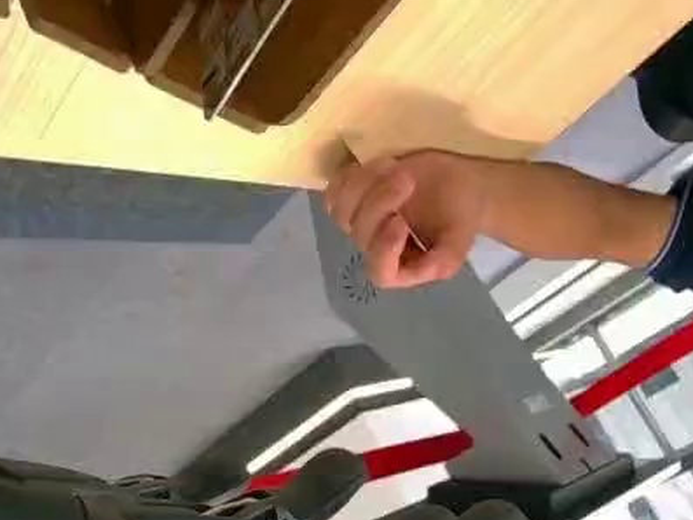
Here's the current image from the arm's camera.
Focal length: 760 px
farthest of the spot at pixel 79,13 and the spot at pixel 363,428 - the spot at pixel 363,428
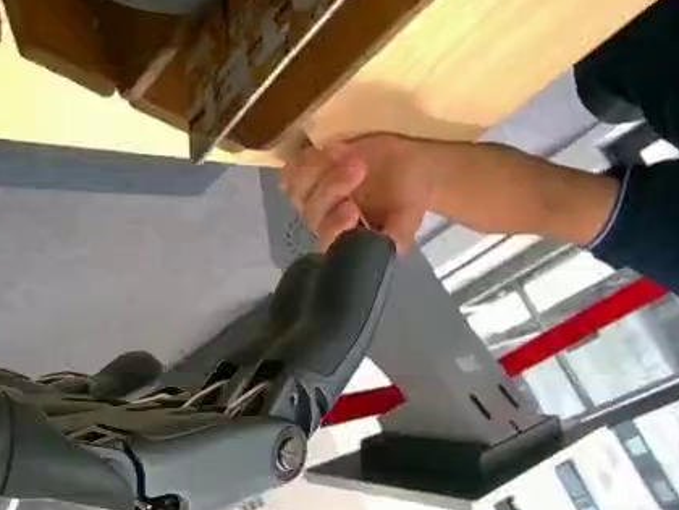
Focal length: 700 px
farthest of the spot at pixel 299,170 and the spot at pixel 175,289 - the spot at pixel 175,289
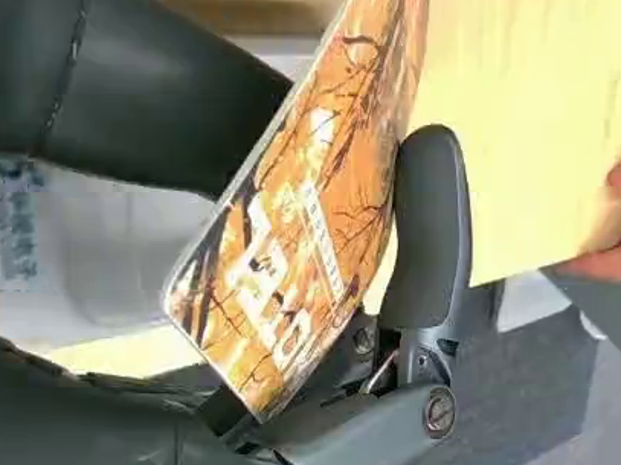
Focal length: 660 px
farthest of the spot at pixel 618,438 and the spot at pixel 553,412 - the spot at pixel 618,438
